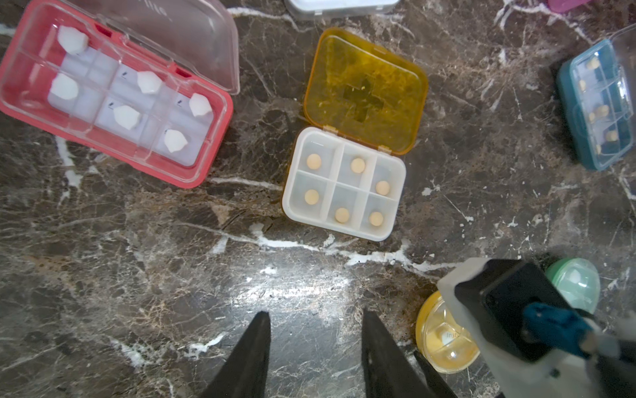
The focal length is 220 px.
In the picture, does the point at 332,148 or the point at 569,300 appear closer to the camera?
the point at 332,148

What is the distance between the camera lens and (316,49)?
6.94 inches

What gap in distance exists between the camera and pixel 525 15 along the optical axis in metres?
0.222

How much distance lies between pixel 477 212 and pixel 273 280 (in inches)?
8.18

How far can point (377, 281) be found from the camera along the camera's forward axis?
202mm

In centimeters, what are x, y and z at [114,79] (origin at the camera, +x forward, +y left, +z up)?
(14.1, 12.7, 7.1)

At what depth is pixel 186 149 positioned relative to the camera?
15.3cm

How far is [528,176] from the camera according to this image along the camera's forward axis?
0.236 metres

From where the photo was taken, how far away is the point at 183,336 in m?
0.166

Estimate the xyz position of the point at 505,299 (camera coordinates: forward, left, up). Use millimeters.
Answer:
(105, -90, -44)

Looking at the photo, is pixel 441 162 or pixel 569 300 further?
pixel 569 300

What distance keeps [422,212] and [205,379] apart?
8.80 inches

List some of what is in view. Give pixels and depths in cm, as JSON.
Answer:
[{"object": "white pillbox", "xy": [344, 183], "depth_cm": 19.0}, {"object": "red pillbox", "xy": [114, 96], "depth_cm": 14.2}]

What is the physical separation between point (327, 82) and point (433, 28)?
0.113 metres

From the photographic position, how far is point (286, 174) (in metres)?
0.177

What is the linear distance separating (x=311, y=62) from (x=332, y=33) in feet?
0.092

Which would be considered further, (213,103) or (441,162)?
(441,162)

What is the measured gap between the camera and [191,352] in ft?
0.552
